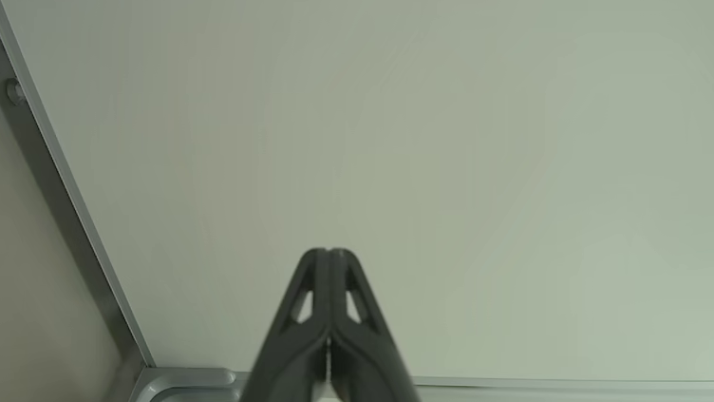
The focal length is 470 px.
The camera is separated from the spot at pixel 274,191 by 65.4 cm.
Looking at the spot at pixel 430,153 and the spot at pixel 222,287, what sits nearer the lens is the spot at pixel 430,153.
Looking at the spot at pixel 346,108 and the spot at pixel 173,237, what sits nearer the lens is the spot at pixel 346,108.
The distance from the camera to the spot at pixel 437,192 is 65.0 cm.
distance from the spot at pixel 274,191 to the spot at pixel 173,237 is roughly 19.0 cm
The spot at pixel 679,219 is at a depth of 65.8 cm.
